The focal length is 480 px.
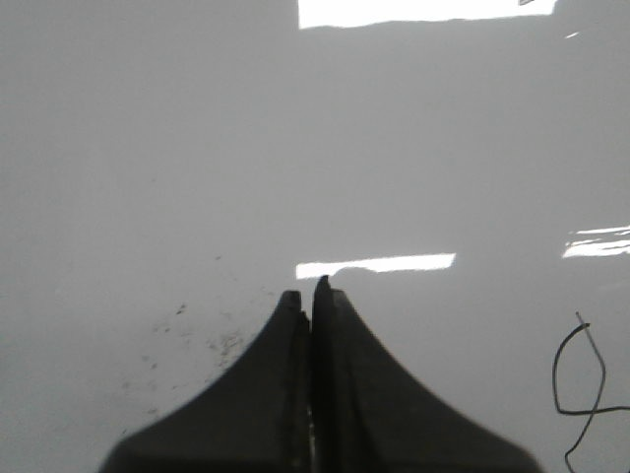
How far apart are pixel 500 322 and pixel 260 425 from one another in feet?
1.02

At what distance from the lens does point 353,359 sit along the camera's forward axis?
3.44 inches

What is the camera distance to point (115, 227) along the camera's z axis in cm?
31.8

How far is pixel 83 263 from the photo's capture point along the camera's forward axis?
1.027 feet

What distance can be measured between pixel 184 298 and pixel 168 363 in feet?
0.14

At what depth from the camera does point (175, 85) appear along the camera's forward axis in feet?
1.09

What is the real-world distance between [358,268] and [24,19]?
27.9 cm

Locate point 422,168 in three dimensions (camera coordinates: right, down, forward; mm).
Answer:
(77, -34, 347)

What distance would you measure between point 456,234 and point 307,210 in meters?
0.11

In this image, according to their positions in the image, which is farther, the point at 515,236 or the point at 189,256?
the point at 515,236

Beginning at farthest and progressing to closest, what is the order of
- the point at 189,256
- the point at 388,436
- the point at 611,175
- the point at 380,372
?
the point at 611,175 > the point at 189,256 > the point at 380,372 > the point at 388,436

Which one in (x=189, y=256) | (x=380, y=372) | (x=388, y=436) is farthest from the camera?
(x=189, y=256)

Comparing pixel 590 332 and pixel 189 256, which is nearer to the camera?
pixel 189 256

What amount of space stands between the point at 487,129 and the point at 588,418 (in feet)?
0.70

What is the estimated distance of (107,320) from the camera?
12.18 inches

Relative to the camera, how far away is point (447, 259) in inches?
13.39

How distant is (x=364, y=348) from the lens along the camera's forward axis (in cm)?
9.2

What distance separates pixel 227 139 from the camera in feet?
1.10

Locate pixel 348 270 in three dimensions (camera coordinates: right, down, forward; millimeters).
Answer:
(23, 38, 331)

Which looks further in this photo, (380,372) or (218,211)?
(218,211)

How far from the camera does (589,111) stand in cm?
36.8

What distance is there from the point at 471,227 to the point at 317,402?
0.868 ft

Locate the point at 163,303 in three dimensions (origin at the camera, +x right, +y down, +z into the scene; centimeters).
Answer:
(-9.9, 5.7, 31.5)
